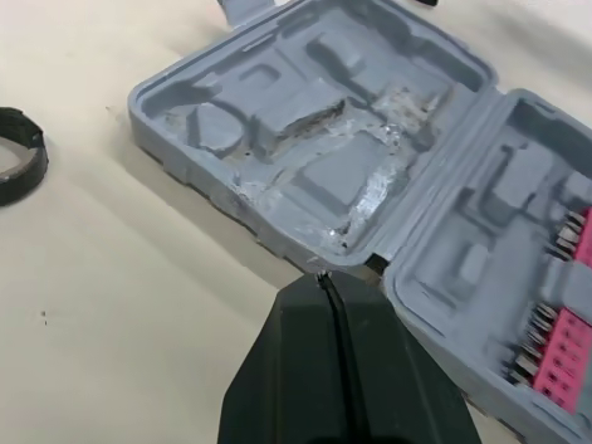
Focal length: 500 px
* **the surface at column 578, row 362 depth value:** 7 inches
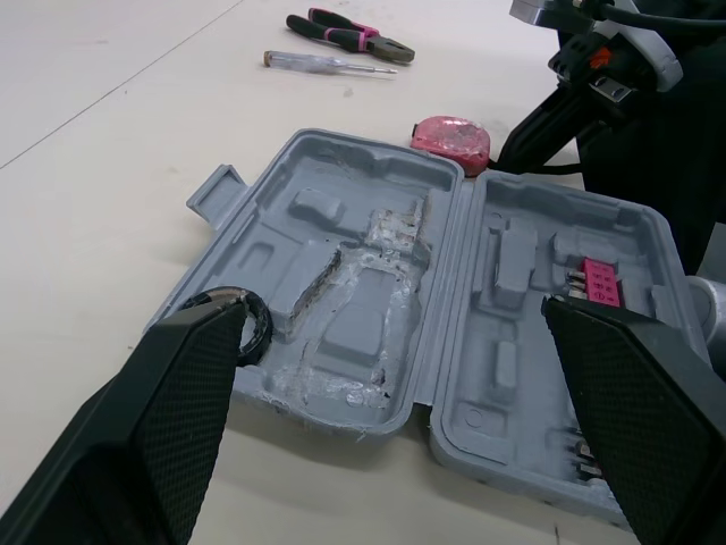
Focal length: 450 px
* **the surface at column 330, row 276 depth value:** 9 inches
